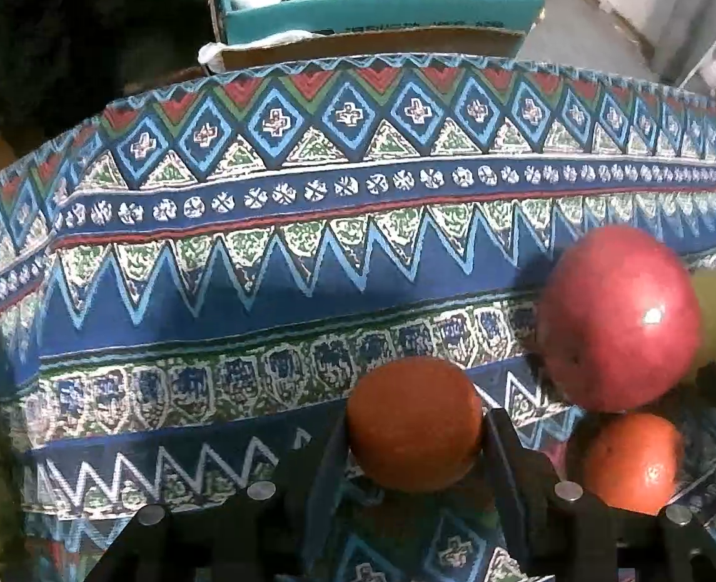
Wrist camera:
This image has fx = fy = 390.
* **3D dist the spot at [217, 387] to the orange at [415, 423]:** 76 millimeters
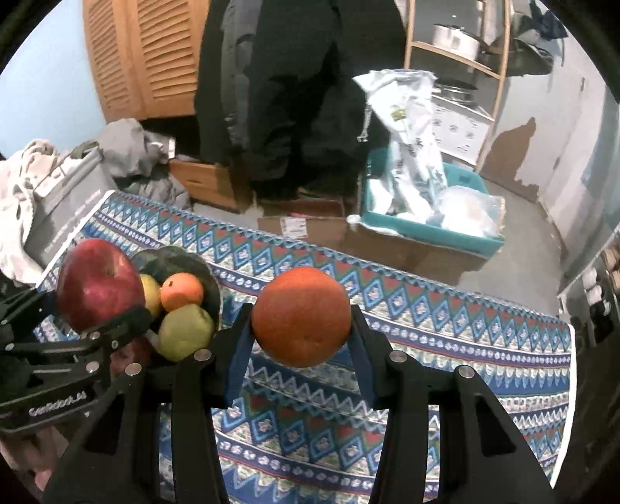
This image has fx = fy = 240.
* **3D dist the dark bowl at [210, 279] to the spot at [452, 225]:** 482 millimeters
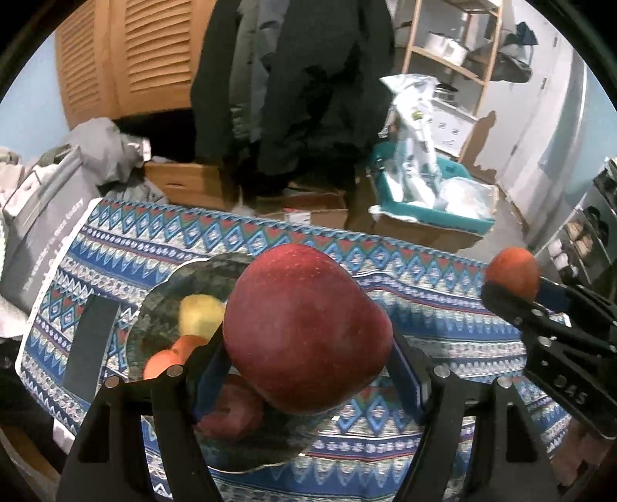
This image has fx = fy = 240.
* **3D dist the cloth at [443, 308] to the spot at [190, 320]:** 343 millimeters
